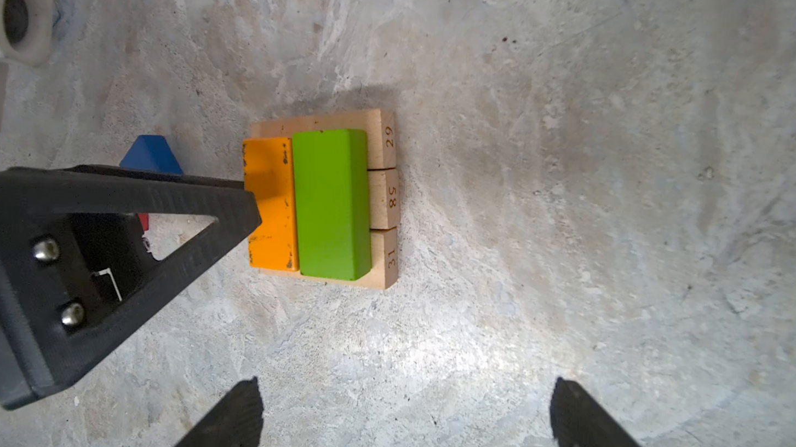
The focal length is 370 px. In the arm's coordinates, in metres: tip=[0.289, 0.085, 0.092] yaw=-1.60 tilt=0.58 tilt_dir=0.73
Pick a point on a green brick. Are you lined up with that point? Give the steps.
Green brick: at (330, 163)
Going straight down, the gripper lands at: (471, 300)
Offset right in the picture ≈ -0.054 m
Offset up in the picture ≈ 0.057 m
Picture right, in the arm's axes = (cos(yaw), sin(yaw)) = (cos(-1.60), sin(-1.60)) = (-0.029, -1.000)
Picture up, in the arm's axes = (-sin(yaw), cos(yaw)) = (1.000, -0.029)
Move = offset right × picture right + offset up × picture up = -0.054 × (-0.029, -1.000) + 0.057 × (1.000, -0.029) = (0.059, 0.052) m
Target = tip + move = (0.289, 0.085) + (0.059, 0.052) = (0.348, 0.137) m
Length of the move = √(0.059² + 0.052²) = 0.079 m
Lined up (within 0.02 m)? 0.079 ≥ 0.02, so no
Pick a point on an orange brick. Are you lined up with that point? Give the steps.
Orange brick: at (267, 154)
Going straight down, the gripper lands at: (471, 300)
Offset right in the picture ≈ -0.088 m
Offset up in the picture ≈ 0.061 m
Picture right, in the arm's axes = (cos(yaw), sin(yaw)) = (cos(-1.60), sin(-1.60)) = (-0.029, -1.000)
Picture up, in the arm's axes = (-sin(yaw), cos(yaw)) = (1.000, -0.029)
Move = offset right × picture right + offset up × picture up = -0.088 × (-0.029, -1.000) + 0.061 × (1.000, -0.029) = (0.064, 0.086) m
Target = tip + move = (0.289, 0.085) + (0.064, 0.086) = (0.353, 0.171) m
Length of the move = √(0.064² + 0.086²) = 0.107 m
Lined up (within 0.02 m)? 0.107 ≥ 0.02, so no
